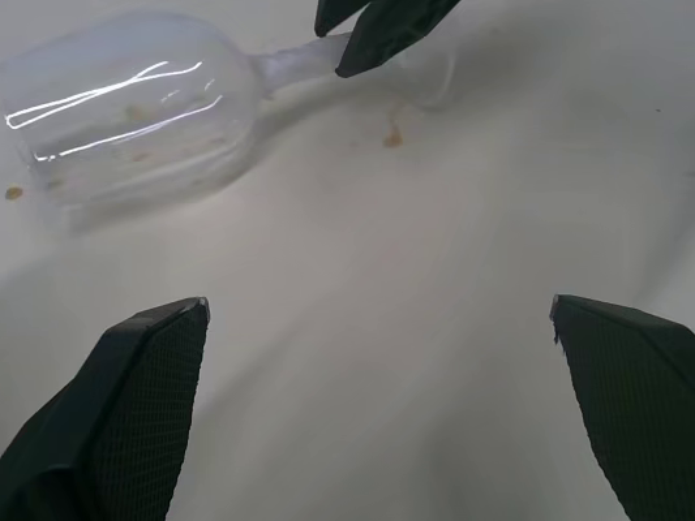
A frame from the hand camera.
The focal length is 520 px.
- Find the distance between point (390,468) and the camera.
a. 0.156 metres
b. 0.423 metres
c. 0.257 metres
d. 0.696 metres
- a. 0.156 metres
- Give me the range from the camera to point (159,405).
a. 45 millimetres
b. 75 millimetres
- b. 75 millimetres
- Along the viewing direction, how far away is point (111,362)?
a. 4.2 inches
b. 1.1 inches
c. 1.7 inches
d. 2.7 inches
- d. 2.7 inches
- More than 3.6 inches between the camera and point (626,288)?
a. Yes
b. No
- a. Yes
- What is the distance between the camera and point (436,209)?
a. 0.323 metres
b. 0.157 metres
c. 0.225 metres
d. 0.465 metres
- c. 0.225 metres
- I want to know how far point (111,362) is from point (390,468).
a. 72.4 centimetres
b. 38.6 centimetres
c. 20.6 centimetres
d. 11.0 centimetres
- d. 11.0 centimetres
